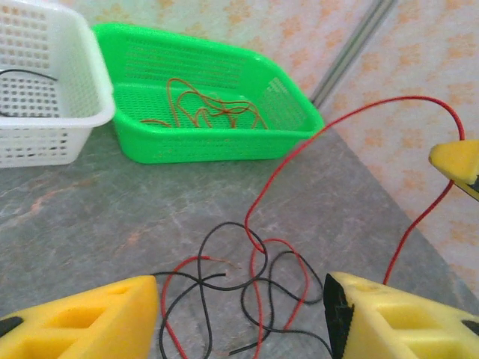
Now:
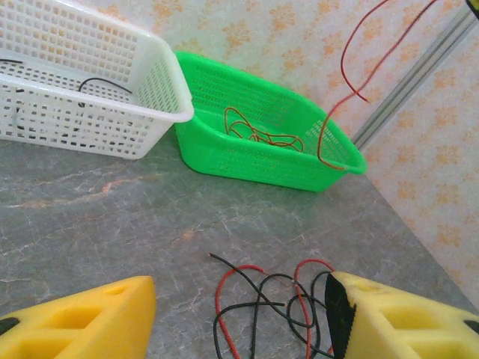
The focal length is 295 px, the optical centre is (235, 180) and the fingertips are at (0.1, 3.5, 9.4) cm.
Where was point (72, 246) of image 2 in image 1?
[2, 281]
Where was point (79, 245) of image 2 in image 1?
[9, 278]
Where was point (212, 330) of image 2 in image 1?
[158, 335]
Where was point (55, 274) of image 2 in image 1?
out of view
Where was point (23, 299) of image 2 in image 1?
out of view
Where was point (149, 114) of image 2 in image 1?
[62, 126]
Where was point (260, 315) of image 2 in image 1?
[212, 308]
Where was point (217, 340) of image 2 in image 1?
[162, 344]
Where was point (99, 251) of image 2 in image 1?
[33, 280]
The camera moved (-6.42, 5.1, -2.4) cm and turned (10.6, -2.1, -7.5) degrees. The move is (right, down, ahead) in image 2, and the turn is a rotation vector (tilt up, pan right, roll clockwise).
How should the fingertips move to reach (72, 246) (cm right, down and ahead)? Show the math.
Match in image 1: (2, 281)
Lens distortion: small
Without the rotation = (2, 281) rotated by (-10.6, 2.1, 7.5) degrees = (-12, 309)
Parallax in x = -12 - 72 = -84 px
Pixels from centre = -12 - 235 = -247 px
Depth = (focal length * move right - pixels from centre * move ahead) / parallax = (295 * (-6.42) - (-247) * (-2.4)) / (-84) = (-1893.9 - 592.8) / (-84) = -2486.7 / (-84) = 29.6 cm
Right of the camera = (x - centre x) * depth / focal length = (72 - 235) * 29.6 / 295 = -16.4 cm
Down from the camera = (y - centre y) * depth / focal length = (246 - 180) * 29.6 / 295 = 6.6 cm
From the fingertips = (right, down, depth) - fingertips = (-16.4, 6.6, 29.6) - (0.1, 3.5, 9.4) = (-16.5, 3.1, 20.2) cm
If I closed now, would that point be between the fingertips? no
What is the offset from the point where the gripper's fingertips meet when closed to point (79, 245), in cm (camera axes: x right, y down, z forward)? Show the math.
Match in image 1: (9, 278)
Lens distortion: small
Without the rotation = (9, 278) rotated by (-10.6, 2.1, 7.5) degrees = (-5, 307)
Parallax in x = -5 - 79 = -84 px
Pixels from centre = -5 - 235 = -240 px
Depth = (focal length * move right - pixels from centre * move ahead) / parallax = (295 * (-6.42) - (-240) * (-2.4)) / (-84) = (-1893.9 - 576) / (-84) = -2469.9 / (-84) = 29.4 cm
Right of the camera: about -15.7 cm
Down from the camera: about 6.6 cm
From the fingertips = (right, down, depth) - fingertips = (-15.7, 6.6, 29.4) - (0.1, 3.5, 9.4) = (-15.8, 3.1, 20.0) cm
If I closed now, would that point be between the fingertips? no
